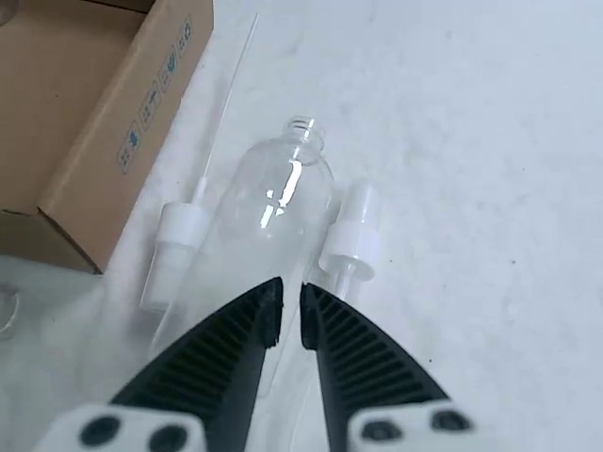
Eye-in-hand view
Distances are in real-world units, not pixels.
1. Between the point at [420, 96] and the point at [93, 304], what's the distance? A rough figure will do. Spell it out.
twenty centimetres
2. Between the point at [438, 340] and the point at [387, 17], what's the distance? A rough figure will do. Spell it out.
twenty-one centimetres
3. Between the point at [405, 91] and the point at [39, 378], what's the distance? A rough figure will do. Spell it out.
twenty-three centimetres
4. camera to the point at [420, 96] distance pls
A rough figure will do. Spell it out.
twenty-five centimetres
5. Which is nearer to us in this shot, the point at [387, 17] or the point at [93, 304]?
the point at [93, 304]
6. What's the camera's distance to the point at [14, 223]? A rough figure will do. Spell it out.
fourteen centimetres
